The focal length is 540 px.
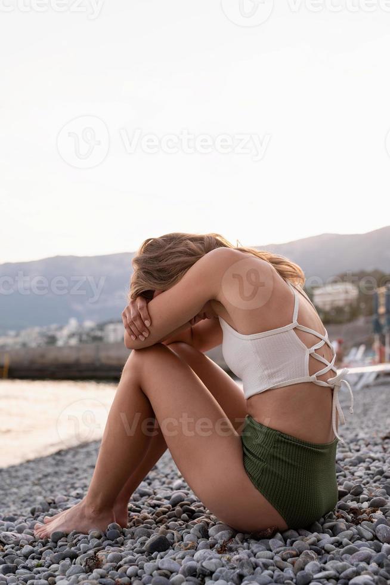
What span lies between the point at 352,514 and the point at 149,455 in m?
0.78

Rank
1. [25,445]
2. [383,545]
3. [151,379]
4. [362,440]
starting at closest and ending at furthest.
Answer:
[383,545], [151,379], [362,440], [25,445]

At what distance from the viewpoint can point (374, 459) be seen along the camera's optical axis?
2.82 m

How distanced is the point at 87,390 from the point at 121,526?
17649 millimetres

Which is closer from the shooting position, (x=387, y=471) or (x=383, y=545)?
(x=383, y=545)

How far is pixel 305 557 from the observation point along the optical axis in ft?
4.99

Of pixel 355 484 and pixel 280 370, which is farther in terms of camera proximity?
pixel 355 484

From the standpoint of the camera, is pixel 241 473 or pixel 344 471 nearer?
pixel 241 473

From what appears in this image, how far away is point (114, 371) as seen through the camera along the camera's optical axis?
2848 cm

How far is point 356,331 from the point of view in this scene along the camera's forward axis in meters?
20.8

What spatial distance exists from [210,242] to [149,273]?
26cm

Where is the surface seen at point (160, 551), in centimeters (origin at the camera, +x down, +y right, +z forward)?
(86, -11, 179)

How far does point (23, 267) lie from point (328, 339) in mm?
12324

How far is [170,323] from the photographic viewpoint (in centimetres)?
191

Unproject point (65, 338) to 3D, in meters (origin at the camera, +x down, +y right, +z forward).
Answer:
(2.88, -8.05, 33.47)

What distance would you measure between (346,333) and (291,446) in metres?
20.5

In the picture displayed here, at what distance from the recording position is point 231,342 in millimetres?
1806

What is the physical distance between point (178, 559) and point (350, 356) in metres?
14.6

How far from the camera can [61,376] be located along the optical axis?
29953 millimetres

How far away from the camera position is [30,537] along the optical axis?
2.20 meters

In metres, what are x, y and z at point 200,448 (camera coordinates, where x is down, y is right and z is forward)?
(0.51, 0.02, 1.75)

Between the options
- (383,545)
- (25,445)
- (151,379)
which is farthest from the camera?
(25,445)

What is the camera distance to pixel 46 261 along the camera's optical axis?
60.1 ft
